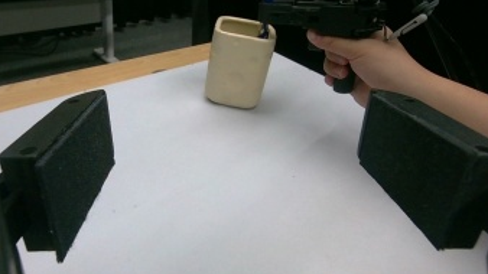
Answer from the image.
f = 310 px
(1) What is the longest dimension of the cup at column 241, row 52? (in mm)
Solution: 126
